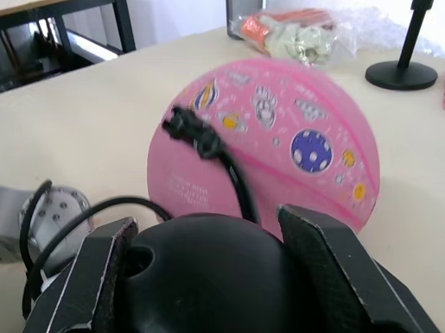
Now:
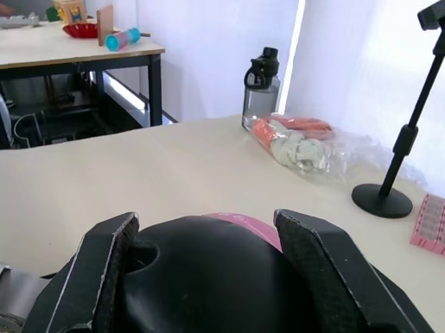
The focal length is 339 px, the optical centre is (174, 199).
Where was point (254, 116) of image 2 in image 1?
[240, 17]
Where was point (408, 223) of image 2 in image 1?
[435, 91]
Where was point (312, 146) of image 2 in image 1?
[312, 33]
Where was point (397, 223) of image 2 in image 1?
[423, 94]
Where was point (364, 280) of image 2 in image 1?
on the gripper
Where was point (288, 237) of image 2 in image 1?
on the gripper
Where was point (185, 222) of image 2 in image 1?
on the gripper
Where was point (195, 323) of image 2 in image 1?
on the gripper
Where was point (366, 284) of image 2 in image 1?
on the gripper
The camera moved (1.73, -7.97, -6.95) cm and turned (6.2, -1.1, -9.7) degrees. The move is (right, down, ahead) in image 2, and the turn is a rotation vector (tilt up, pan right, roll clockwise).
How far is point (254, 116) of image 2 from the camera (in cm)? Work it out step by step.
In image 1: (240, 17)
Lens distortion: small
Without the rotation = (240, 17) rotated by (-6.2, 1.1, 9.7) degrees = (269, 74)
Parallax in y = 74 - 116 = -42 px
Pixels from centre = 74 - 199 = -125 px
Depth = (focal length · move down - pixels from centre · move ahead) / parallax = (339 · (-7.97) - (-125) · (-6.95)) / (-42) = (-2701.83 - 868.75) / (-42) = -3570.58 / (-42) = 85.0 cm
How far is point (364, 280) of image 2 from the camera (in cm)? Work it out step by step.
In image 1: it moves with the camera, so can't triangulate
Estimated depth ≈ 6.1 cm
